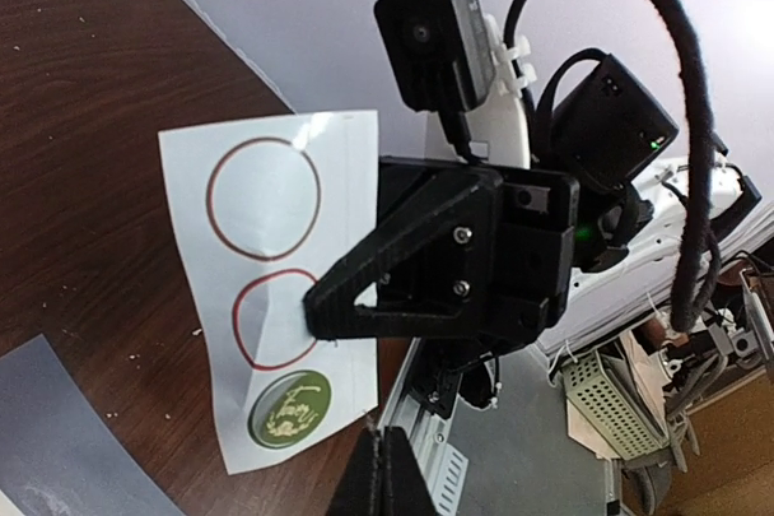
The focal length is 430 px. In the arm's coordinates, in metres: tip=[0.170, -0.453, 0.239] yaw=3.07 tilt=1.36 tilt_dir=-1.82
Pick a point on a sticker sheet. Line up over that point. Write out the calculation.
Sticker sheet: at (271, 194)
Spot straight below the gripper: (152, 512)
Error right in the image ≈ -0.047 m (measured in the arm's xy plane; from this camera angle, the point appears right of the landing spot)
Error up in the image ≈ 0.048 m
Image right, in the arm's axes = (cos(yaw), sin(yaw)) = (cos(3.07), sin(3.07)) = (-0.997, 0.072)
Image up, in the arm's axes = (-sin(yaw), cos(yaw)) = (-0.072, -0.997)
Move = error right × image right + error up × image up = -0.047 × (-0.997, 0.072) + 0.048 × (-0.072, -0.997) = (0.043, -0.051) m
Goal = tip + move = (0.170, -0.453) + (0.043, -0.051) = (0.213, -0.504) m
Distance to move = √(0.043² + (-0.051)²) = 0.067 m
Lined up already (within 0.02 m)? 0.067 ≥ 0.02, so no
